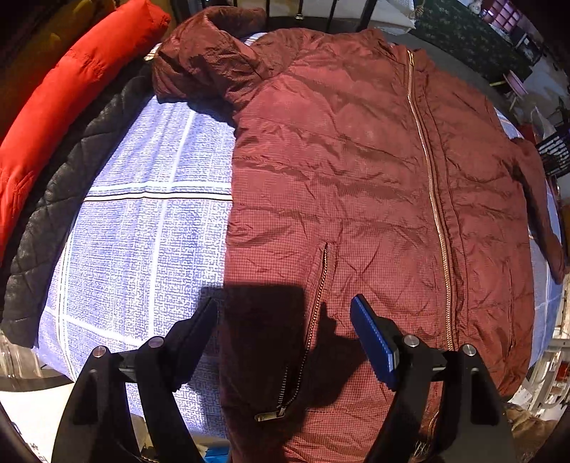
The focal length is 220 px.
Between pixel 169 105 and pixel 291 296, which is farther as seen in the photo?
pixel 169 105

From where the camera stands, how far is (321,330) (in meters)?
0.158

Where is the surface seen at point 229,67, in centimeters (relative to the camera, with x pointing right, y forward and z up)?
(-5.1, 15.9, 16.3)

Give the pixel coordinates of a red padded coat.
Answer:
(67,89)

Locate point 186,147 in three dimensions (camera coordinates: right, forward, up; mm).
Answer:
(-110, 217, 102)

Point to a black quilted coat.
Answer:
(60,185)

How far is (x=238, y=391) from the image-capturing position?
13.0 centimetres

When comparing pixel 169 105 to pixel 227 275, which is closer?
pixel 227 275

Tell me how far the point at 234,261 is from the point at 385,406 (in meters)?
0.193

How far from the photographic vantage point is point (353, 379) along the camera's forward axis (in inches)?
5.76

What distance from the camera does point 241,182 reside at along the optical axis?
0.601 feet

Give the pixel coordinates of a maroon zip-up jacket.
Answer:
(356, 185)

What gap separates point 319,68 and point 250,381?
12.98 inches

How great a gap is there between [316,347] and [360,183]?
152mm

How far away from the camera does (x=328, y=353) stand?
0.153 metres

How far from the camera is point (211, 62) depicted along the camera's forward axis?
14.9cm

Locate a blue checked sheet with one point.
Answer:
(142, 221)

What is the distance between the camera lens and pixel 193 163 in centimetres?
21.2

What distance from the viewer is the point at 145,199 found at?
197mm

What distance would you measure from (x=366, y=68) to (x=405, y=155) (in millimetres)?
148
